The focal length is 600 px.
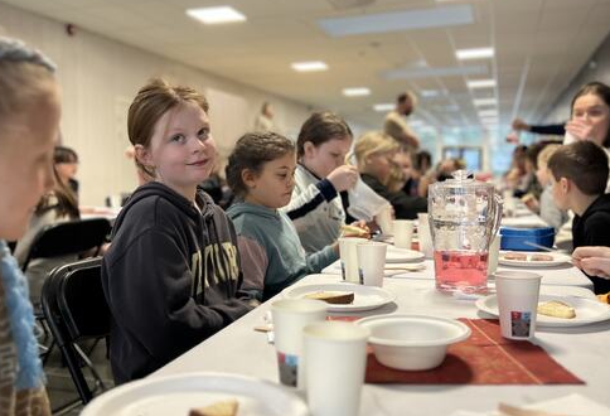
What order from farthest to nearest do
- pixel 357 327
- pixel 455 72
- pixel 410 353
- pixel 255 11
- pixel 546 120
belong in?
1. pixel 546 120
2. pixel 455 72
3. pixel 255 11
4. pixel 410 353
5. pixel 357 327

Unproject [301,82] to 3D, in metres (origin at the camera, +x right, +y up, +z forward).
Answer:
(-0.06, 2.21, 10.49)

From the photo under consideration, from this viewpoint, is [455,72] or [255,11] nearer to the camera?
[255,11]

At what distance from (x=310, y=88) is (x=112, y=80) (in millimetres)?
4940

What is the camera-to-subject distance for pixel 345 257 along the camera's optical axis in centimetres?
149

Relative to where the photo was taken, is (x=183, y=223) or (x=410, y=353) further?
(x=183, y=223)

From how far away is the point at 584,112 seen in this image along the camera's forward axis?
2964 mm

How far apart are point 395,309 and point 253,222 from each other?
28.8 inches

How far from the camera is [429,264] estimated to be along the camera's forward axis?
1823 millimetres

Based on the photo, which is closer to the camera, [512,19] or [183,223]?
[183,223]

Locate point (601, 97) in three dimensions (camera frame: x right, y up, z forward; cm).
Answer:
(143, 53, 293)

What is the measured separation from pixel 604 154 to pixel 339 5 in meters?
3.83

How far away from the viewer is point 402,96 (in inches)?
215

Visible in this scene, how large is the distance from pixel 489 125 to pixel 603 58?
1194 cm

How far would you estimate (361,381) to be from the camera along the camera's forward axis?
68cm

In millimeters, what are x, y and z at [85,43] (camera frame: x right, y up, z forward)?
(-2450, 1832, 6495)

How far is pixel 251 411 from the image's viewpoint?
0.72 meters

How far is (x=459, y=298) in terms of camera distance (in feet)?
4.51

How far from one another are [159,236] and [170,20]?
210 inches

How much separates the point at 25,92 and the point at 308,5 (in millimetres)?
5217

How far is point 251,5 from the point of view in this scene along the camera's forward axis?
5573 millimetres

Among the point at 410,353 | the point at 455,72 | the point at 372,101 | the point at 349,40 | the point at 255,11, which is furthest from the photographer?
the point at 372,101

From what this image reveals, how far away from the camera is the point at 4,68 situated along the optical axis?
2.37 feet
